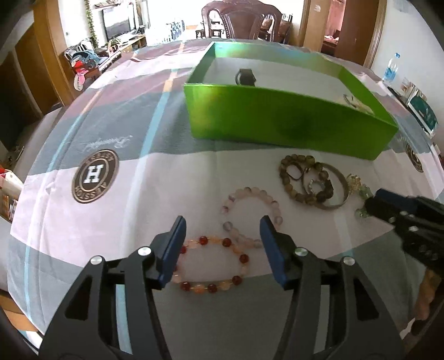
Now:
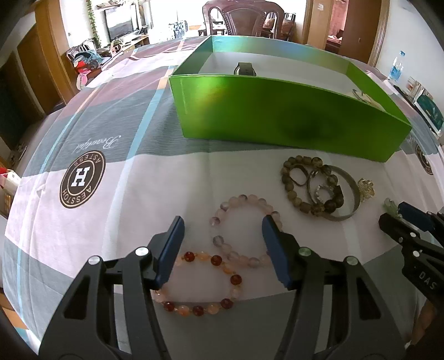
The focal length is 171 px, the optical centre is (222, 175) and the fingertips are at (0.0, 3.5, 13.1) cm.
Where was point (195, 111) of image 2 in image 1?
[203, 116]
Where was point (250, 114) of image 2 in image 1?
[251, 119]
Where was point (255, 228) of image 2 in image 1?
[257, 217]
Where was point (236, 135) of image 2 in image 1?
[238, 137]
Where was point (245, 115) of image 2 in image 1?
[247, 119]
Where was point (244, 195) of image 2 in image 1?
[248, 187]
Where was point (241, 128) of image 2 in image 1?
[244, 130]
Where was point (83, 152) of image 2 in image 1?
[94, 150]
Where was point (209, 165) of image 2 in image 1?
[216, 162]
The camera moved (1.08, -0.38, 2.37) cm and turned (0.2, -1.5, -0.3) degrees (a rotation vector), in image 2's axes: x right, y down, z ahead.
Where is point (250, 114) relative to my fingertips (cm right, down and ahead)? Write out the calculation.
Same point in image 1: (251, 119)
Lens distortion: small
With the camera's turn undone = (251, 119) rotated by (-0.2, 1.5, 0.3) degrees = (256, 120)
Shift in x = 256 − 250 = 6 px, too small to triangulate
Depth by eye ≈ 14.1 cm
Right of the camera ≈ 2.5 cm
Down from the camera ≈ -5.3 cm
Offset = (right, down, depth) − fingertips = (2.5, -5.3, 14.1) − (0.0, 3.5, 13.1) = (2.5, -8.8, 1.0) cm
Would the fingertips close on that exact spot? no
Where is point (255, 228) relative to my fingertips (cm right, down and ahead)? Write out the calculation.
Same point in image 1: (257, 217)
Lens distortion: too large to triangulate
Depth by eye ≈ 12.4 cm
Right of the camera ≈ 2.5 cm
Down from the camera ≈ 4.0 cm
Offset = (right, down, depth) − fingertips = (2.5, 4.0, 12.4) − (0.0, 3.5, 13.1) = (2.5, 0.5, -0.7) cm
Would the fingertips close on that exact spot? maybe
